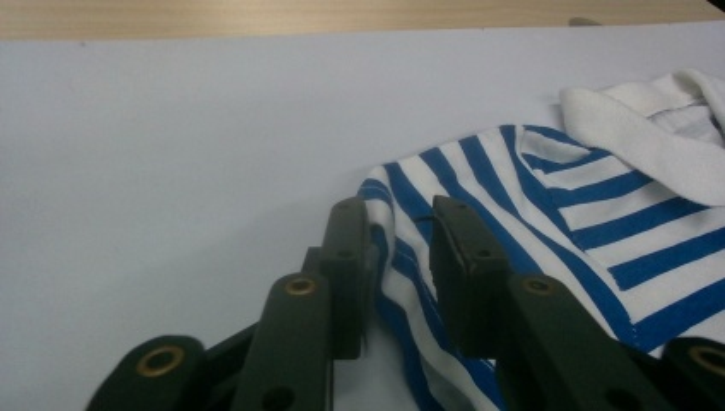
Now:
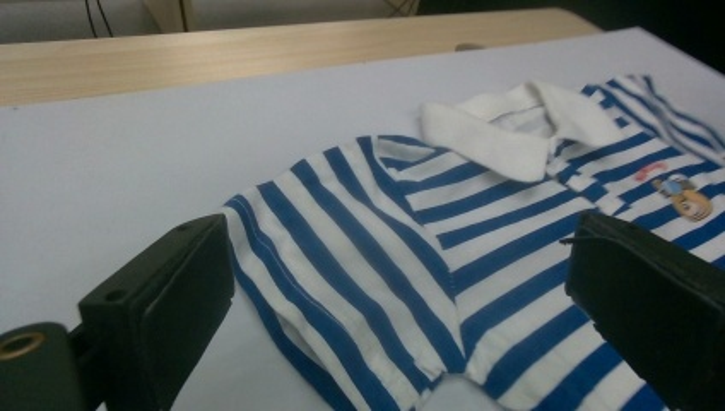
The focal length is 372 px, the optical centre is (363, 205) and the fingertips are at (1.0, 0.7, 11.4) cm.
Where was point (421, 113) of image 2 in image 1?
[562, 100]
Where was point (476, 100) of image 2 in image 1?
[622, 89]
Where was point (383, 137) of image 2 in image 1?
[530, 129]
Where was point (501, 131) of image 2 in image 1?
[666, 133]
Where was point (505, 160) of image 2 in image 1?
[676, 172]
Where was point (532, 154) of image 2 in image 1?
[710, 168]
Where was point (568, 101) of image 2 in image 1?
out of view
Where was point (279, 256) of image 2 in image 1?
[422, 274]
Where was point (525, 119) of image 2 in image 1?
[687, 119]
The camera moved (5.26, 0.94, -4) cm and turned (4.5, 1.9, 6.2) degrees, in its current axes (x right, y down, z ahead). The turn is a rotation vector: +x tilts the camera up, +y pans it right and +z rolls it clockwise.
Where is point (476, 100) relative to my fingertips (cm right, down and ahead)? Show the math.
Match in image 1: (622, 89)
Lens distortion: small
With the camera's turn undone = (622, 89) rotated by (-4.5, -1.9, -6.2) degrees = (587, 97)
Shift in x = 587 - 476 = 111 px
Pixels from centre = 587 - 363 = 224 px
Depth = (focal length × move right - pixels from centre × move ahead) / shift = (372 × 5.26 - 224 × (-4)) / 111 = (1956.72 - (-896)) / 111 = 2852.72 / 111 = 25.7 cm
Right of the camera = (x - centre x) × depth / focal length = (476 - 363) × 25.7 / 372 = 7.8 cm
Down from the camera = (y - centre y) × depth / focal length = (100 - 205) × 25.7 / 372 = -7.3 cm
Offset = (right, down, depth) - fingertips = (7.8, -7.3, 25.7) - (1.0, 0.7, 11.4) = (6.8, -8.0, 14.3) cm
Between the fingers? no
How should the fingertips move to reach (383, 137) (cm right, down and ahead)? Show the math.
Match in image 1: (530, 129)
Lens distortion: small
With the camera's turn undone = (530, 129) rotated by (-4.5, -1.9, -6.2) degrees = (506, 143)
Shift in x = 506 - 383 = 123 px
Pixels from centre = 506 - 363 = 143 px
Depth = (focal length × move right - pixels from centre × move ahead) / shift = (372 × 5.26 - 143 × (-4)) / 123 = (1956.72 - (-572)) / 123 = 2528.72 / 123 = 20.6 cm
Right of the camera = (x - centre x) × depth / focal length = (383 - 363) × 20.6 / 372 = 1.1 cm
Down from the camera = (y - centre y) × depth / focal length = (137 - 205) × 20.6 / 372 = -3.8 cm
Offset = (right, down, depth) - fingertips = (1.1, -3.8, 20.6) - (1.0, 0.7, 11.4) = (0.1, -4.5, 9.2) cm
Between the fingers? no
